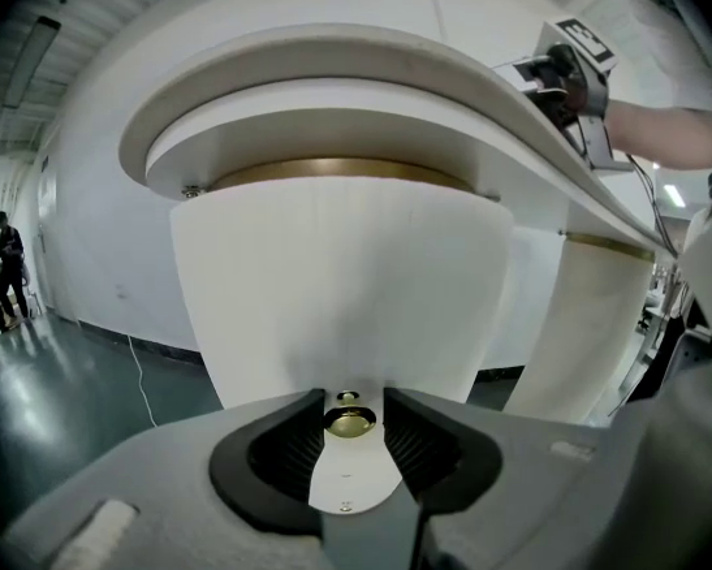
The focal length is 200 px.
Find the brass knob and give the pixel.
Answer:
(350,419)

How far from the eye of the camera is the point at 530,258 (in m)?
0.549

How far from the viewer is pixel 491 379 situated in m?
0.789

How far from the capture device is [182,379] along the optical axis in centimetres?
73.5

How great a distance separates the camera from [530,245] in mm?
534

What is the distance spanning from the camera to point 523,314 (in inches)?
25.17

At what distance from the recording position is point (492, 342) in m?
0.684

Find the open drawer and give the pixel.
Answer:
(342, 289)

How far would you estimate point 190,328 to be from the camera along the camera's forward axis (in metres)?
0.784

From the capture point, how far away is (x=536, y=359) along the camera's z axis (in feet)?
1.677
